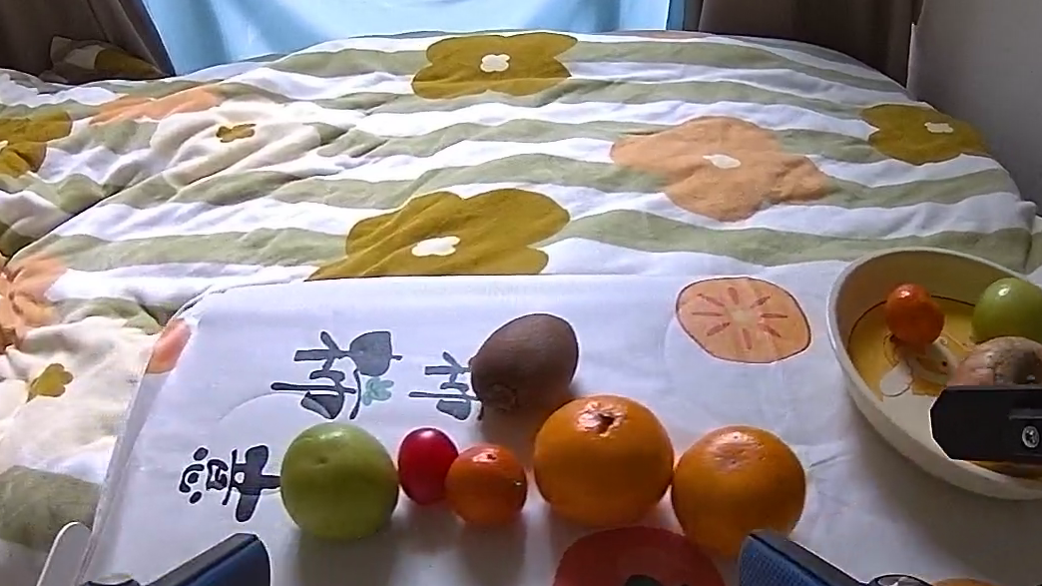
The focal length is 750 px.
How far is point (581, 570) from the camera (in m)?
0.309
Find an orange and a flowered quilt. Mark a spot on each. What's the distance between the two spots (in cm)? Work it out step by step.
Orange: pixel (602, 455), depth ≈ 30.2 cm
Flowered quilt: pixel (19, 235), depth ≈ 89.3 cm
Difference in the image plane ≈ 77.0 cm
Depth difference = 89.3 - 30.2 = 59.1 cm
Straight-line distance = sqrt(difference in the image plane^2 + depth difference^2) = sqrt(77.0^2 + 59.1^2) = 97.1 cm
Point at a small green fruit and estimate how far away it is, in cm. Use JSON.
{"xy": [1012, 306], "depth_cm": 35.2}
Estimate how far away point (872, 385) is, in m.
0.372
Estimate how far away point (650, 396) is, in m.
0.384
